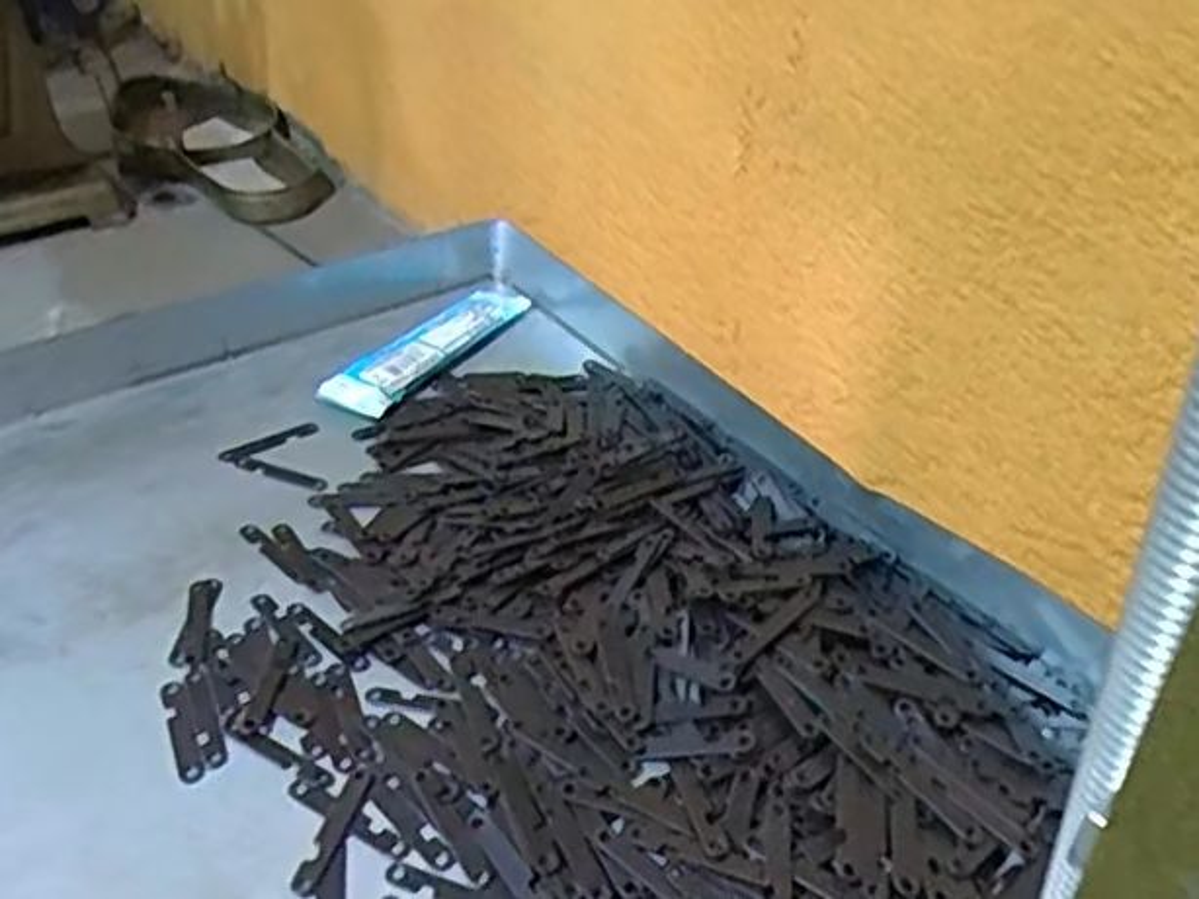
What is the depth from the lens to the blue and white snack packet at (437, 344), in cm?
66.4
